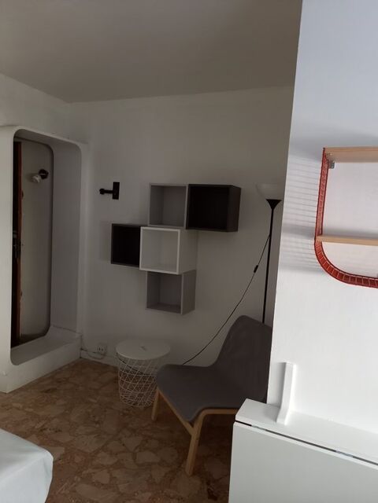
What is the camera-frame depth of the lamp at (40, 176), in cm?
380.3
